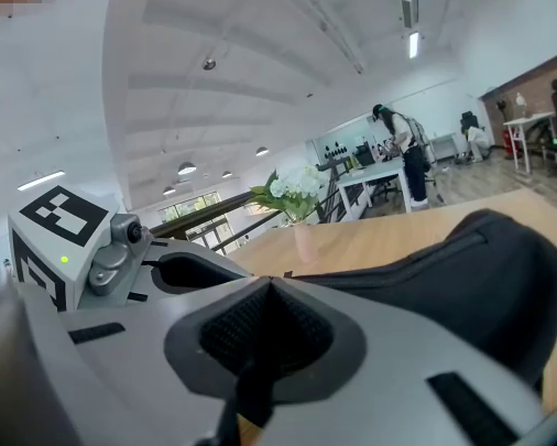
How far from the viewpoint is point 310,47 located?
237.1cm

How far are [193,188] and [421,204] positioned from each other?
6.279 meters

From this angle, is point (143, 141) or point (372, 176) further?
point (143, 141)

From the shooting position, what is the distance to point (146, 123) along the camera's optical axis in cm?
288.0

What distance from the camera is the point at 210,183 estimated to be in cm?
563.5

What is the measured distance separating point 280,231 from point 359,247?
49.5 cm

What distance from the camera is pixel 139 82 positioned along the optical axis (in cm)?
176.3

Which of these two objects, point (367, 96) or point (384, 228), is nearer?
point (384, 228)

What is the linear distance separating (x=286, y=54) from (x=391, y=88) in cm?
320.5

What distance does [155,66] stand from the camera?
5.406ft

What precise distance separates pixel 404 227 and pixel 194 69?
386.1 centimetres

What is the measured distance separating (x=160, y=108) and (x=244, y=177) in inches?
139.97

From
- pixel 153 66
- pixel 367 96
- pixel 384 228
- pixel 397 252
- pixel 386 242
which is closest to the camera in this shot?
pixel 397 252

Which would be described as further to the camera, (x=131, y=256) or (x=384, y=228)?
(x=384, y=228)

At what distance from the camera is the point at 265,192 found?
479mm

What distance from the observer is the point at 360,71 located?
3395 mm

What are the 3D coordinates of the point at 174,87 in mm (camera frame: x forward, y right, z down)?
(2308, -2094, -2653)

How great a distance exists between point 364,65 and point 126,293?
6.047 metres

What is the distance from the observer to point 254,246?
2.687 ft

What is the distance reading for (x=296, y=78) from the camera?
11.351 feet

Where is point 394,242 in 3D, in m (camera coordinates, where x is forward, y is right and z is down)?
(0.407, 0.313, 0.061)

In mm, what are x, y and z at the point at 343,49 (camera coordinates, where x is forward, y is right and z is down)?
(2389, 1549, -3787)

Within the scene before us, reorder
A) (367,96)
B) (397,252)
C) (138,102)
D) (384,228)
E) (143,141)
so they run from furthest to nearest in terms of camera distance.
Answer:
(367,96) > (143,141) > (138,102) > (384,228) > (397,252)
